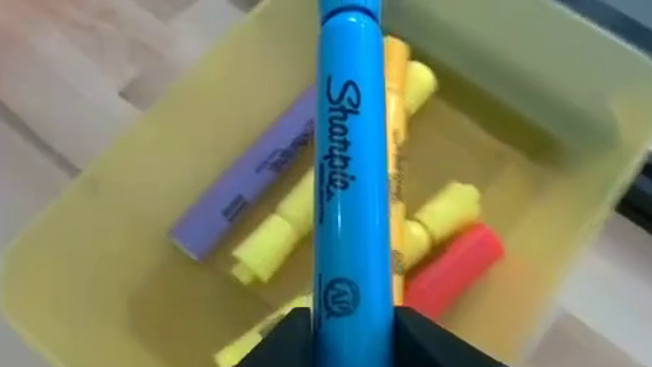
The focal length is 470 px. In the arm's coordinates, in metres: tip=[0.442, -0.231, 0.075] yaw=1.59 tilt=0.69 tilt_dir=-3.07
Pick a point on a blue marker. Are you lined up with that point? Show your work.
Blue marker: at (354, 213)
Where the gripper would land if lowered straight down: (360, 331)
Error right in the picture ≈ -0.002 m
Error up in the picture ≈ 0.023 m
Picture right, in the arm's axes = (cos(yaw), sin(yaw)) = (cos(1.59), sin(1.59)) = (-0.019, 1.000)
Picture up, in the arm's axes = (-sin(yaw), cos(yaw)) = (-1.000, -0.019)
Move = error right * picture right + error up * picture up = -0.002 * (-0.019, 1.000) + 0.023 * (-1.000, -0.019) = (-0.023, -0.002) m
New position = tip + move = (0.442, -0.231) + (-0.023, -0.002) = (0.419, -0.233) m
Distance to move = sqrt((-0.023)^2 + (-0.002)^2) = 0.023 m
Lined up (within 0.02 m)? 0.023 >= 0.02, so no
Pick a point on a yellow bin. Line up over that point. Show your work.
Yellow bin: at (77, 270)
Where the gripper would land if lowered straight down: (360, 331)
Error right in the picture ≈ -0.111 m
Error up in the picture ≈ 0.036 m
Picture right, in the arm's axes = (cos(yaw), sin(yaw)) = (cos(1.59), sin(1.59)) = (-0.019, 1.000)
Picture up, in the arm's axes = (-sin(yaw), cos(yaw)) = (-1.000, -0.019)
Move = error right * picture right + error up * picture up = -0.111 * (-0.019, 1.000) + 0.036 * (-1.000, -0.019) = (-0.034, -0.112) m
New position = tip + move = (0.442, -0.231) + (-0.034, -0.112) = (0.408, -0.343) m
Distance to move = sqrt((-0.034)^2 + (-0.112)^2) = 0.117 m
Lined up already (within 0.02 m)? 0.117 >= 0.02, so no
